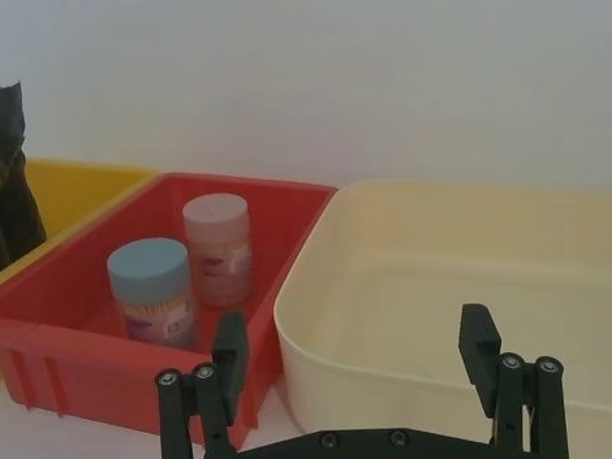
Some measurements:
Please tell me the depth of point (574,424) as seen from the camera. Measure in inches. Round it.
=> 9 inches or so.
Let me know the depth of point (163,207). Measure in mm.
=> Estimated at 497 millimeters.
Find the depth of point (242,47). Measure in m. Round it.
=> I'd estimate 0.50 meters.
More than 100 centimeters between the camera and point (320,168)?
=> No
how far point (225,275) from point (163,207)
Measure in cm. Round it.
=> roughly 13 centimeters
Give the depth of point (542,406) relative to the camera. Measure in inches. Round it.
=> Around 5 inches.
